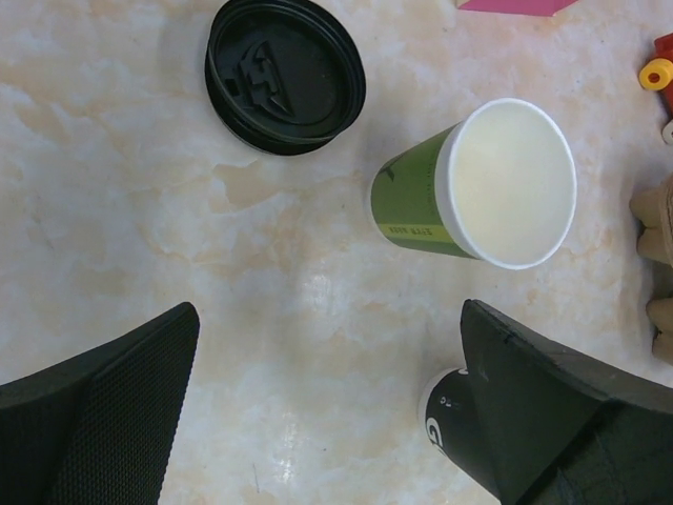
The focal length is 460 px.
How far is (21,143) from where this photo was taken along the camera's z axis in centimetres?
23.4

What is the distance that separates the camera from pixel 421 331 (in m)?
0.344

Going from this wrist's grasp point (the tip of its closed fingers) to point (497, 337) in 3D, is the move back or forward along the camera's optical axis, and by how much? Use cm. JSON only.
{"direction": "back", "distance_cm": 3.3}

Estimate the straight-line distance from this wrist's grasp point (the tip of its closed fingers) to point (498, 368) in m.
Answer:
0.056

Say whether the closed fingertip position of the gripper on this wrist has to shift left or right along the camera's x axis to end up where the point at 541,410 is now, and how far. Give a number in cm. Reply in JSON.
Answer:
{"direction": "right", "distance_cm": 4.4}

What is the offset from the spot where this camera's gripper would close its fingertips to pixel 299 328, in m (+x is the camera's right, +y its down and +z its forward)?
(-0.023, 0.031, 0.152)

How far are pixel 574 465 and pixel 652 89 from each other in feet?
1.697

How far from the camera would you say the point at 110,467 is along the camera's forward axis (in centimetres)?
8.9

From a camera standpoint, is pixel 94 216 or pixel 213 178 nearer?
pixel 94 216

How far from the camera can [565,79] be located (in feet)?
1.343

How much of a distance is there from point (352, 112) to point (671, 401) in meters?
0.229

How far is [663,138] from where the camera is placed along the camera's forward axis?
0.472m

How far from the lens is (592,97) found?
0.425 metres

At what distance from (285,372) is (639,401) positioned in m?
0.248

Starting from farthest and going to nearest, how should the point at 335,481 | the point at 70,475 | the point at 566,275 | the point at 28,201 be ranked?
the point at 566,275
the point at 335,481
the point at 28,201
the point at 70,475

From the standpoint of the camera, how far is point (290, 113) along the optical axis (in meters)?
0.261

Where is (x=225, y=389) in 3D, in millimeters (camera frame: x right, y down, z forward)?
(-69, 85, 281)

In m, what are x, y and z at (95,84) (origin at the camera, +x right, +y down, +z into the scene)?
(-0.134, -0.093, 0.248)

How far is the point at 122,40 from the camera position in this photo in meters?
0.254

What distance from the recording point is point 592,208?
1.399ft

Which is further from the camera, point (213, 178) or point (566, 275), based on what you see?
point (566, 275)

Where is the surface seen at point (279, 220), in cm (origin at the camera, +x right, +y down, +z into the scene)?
(-3.7, -2.1, 29.5)

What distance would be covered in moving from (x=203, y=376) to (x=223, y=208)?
103 mm

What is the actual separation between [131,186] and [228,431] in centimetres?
16.0

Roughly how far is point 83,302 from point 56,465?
200mm

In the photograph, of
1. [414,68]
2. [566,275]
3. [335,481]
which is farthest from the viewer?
[566,275]
